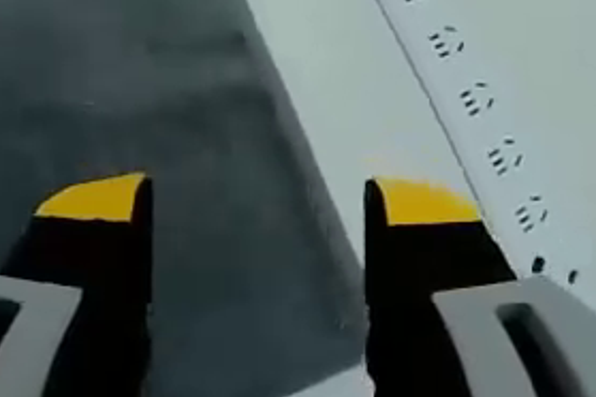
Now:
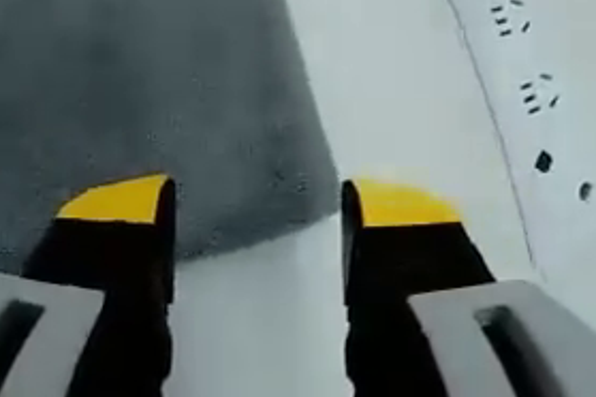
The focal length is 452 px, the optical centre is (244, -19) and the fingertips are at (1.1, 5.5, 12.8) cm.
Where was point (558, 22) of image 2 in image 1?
[543, 148]
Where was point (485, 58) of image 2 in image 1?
[486, 194]
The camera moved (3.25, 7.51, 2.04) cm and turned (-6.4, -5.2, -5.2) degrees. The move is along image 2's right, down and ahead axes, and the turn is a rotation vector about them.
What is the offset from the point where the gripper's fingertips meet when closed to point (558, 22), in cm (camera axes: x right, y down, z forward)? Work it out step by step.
Same point in image 1: (543, 148)
Lens distortion: too large to triangulate
Depth by eye ~ 19.7 cm
Right of the camera ~ 16.6 cm
Down from the camera ~ 2.2 cm
From the fingertips = (right, down, depth) - fingertips = (16.6, 2.2, 19.7) - (1.1, 5.5, 12.8) = (15.5, -3.3, 6.9) cm
Between the fingers? no
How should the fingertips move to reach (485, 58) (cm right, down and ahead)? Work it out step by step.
Same point in image 1: (486, 194)
Lens distortion: too large to triangulate
Depth by eye ~ 18.9 cm
Right of the camera ~ 11.3 cm
Down from the camera ~ 3.6 cm
From the fingertips = (right, down, depth) - fingertips = (11.3, 3.6, 18.9) - (1.1, 5.5, 12.8) = (10.2, -1.9, 6.1) cm
Between the fingers? no
